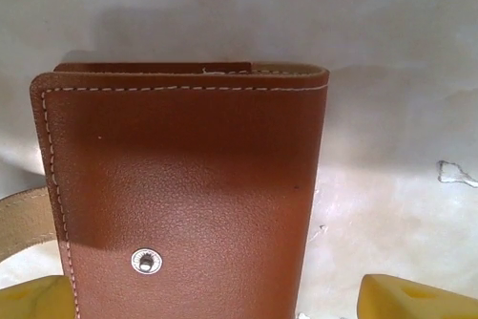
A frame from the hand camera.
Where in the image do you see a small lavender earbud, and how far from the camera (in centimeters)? not in this picture
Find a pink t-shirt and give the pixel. not in frame
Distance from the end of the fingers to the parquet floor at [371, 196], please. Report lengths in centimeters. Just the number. not in the image
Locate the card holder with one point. [185, 214]
